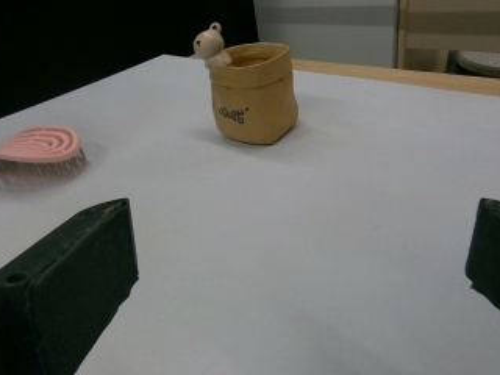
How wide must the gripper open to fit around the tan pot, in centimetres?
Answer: roughly 7.4 centimetres
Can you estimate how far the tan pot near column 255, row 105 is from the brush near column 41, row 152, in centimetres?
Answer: roughly 21.7 centimetres
